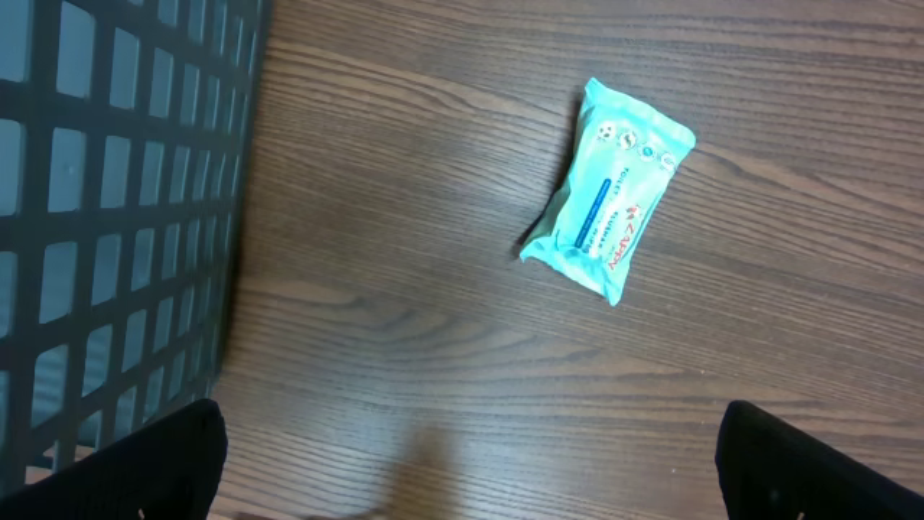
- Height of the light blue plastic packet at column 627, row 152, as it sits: 34 millimeters.
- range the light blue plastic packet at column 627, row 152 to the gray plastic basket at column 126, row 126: 265 millimeters.
